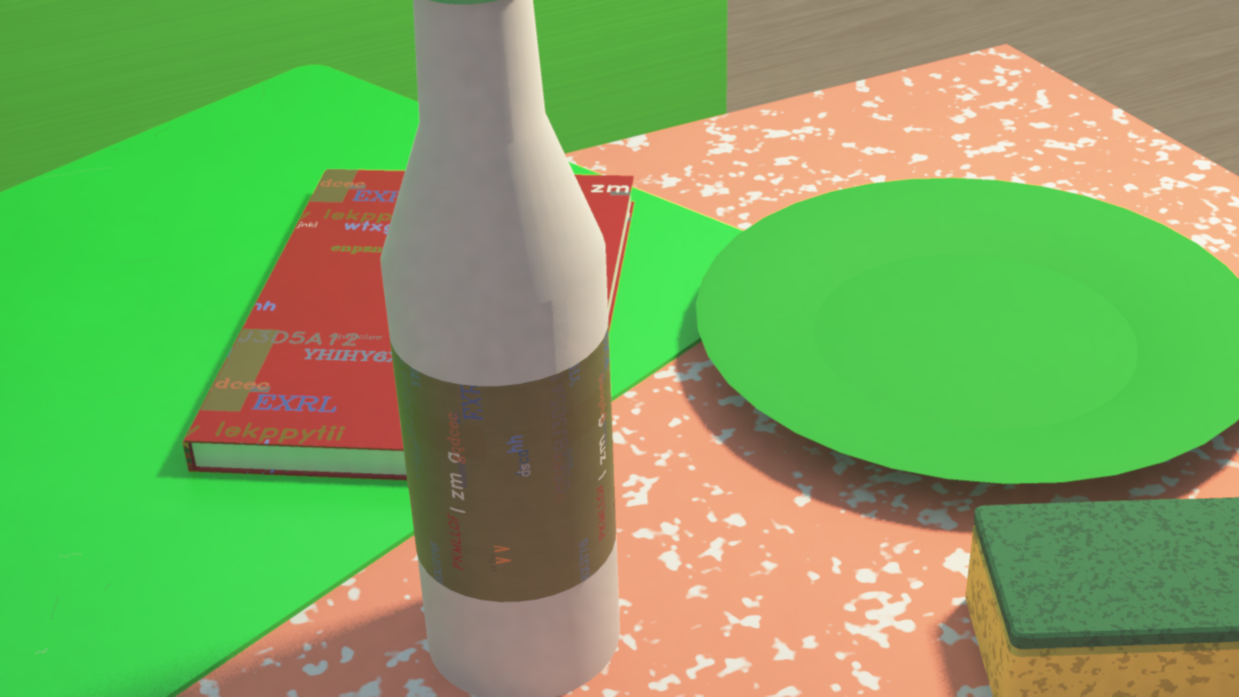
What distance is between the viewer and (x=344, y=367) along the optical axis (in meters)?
0.626

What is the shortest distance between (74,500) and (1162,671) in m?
0.361

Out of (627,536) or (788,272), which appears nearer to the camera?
(627,536)

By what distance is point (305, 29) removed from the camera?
105.5cm

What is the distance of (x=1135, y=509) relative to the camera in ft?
1.678

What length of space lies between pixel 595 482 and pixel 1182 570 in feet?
0.564

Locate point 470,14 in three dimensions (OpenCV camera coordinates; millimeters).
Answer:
(-35, -79, 400)

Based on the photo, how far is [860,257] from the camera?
69.6cm

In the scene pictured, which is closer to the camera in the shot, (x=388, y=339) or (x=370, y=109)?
(x=388, y=339)

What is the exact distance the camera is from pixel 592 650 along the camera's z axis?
0.505 meters

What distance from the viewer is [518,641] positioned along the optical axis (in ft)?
1.608

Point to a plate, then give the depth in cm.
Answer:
(977, 330), 65.2 cm

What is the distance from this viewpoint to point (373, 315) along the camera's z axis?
0.655 metres

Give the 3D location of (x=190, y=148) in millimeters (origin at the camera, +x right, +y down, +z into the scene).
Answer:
(-205, -96, 811)

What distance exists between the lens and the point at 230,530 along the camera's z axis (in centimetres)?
57.1

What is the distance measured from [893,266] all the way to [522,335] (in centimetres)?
29.6

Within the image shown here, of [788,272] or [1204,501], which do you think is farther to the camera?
[788,272]

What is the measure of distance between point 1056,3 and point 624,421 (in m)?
2.203
